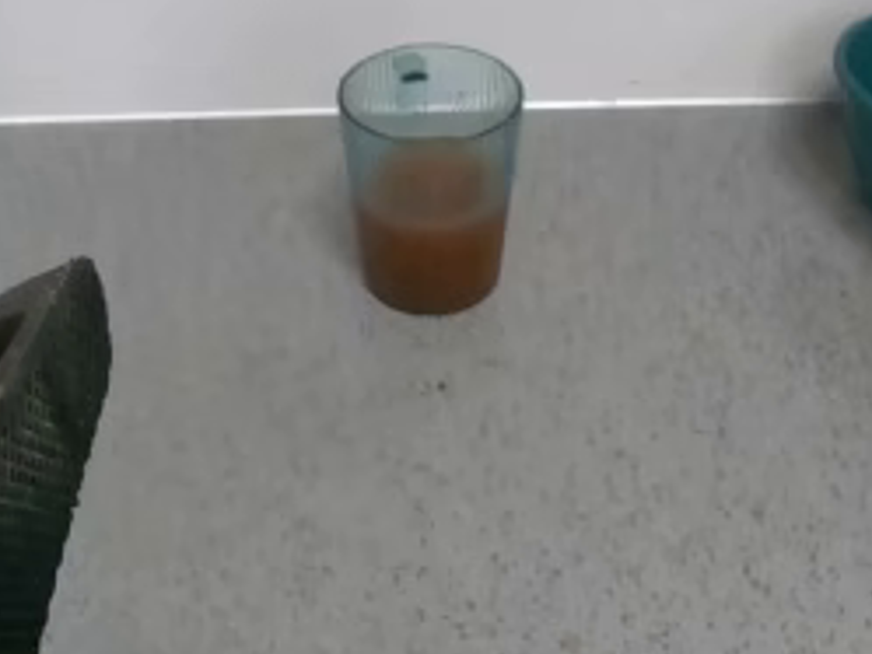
* **width of the reddish-brown liquid (cm):** 7
* **width across the cup (cm):** 7
* **the cup tip-to-tip length (cm):** 13
* **3D distance between the cup located at column 428, row 96 and the reddish-brown liquid located at column 436, row 197 (cm):** 8
